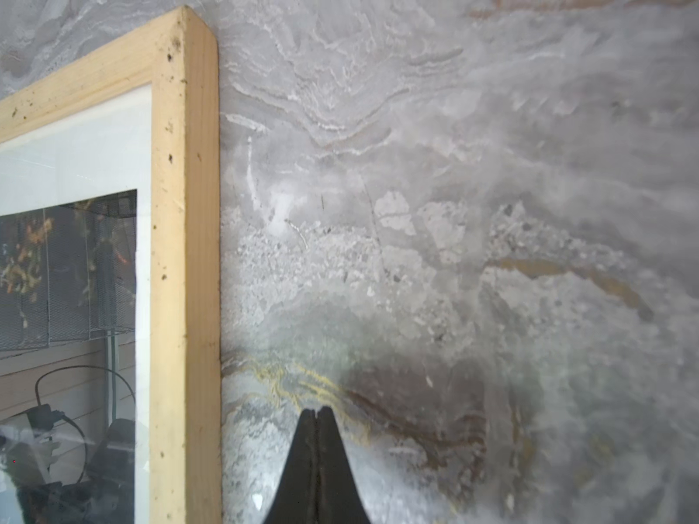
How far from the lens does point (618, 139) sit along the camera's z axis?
0.090m

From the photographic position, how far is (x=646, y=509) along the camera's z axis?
0.284ft

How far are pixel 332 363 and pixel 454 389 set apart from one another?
42 mm

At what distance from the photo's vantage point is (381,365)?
0.106 meters

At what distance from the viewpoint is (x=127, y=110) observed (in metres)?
0.128

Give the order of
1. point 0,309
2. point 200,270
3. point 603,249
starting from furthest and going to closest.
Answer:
point 0,309, point 200,270, point 603,249

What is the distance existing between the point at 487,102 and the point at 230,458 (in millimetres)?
161

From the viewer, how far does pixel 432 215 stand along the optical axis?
0.337 feet

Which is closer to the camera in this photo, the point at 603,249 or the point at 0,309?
the point at 603,249

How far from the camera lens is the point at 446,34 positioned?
10.3 centimetres

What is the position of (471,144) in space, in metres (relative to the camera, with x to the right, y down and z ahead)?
(0.039, -0.036, 0.100)

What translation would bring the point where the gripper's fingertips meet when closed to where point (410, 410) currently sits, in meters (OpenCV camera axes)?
(0.033, -0.002, 0.009)

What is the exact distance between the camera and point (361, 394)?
108mm

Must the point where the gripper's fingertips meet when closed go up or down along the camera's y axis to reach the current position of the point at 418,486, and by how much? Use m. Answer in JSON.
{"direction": "down", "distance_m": 0.021}

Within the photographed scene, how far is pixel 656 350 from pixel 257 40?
16.9 centimetres

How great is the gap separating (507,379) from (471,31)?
0.344ft

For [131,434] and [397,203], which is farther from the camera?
[131,434]

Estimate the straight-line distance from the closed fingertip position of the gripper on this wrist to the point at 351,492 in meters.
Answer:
0.034

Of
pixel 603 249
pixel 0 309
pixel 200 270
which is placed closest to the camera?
pixel 603 249

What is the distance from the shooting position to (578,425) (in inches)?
3.57

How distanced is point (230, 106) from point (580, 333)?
0.495ft

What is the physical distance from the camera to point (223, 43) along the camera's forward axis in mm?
130

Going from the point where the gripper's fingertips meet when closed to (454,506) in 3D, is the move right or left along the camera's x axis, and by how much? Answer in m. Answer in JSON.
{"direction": "right", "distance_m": 0.045}

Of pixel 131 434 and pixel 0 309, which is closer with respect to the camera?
pixel 131 434

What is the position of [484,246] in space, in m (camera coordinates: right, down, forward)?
(0.042, -0.005, 0.098)

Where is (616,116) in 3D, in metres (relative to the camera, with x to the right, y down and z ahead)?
(0.073, -0.038, 0.090)

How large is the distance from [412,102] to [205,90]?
0.291 ft
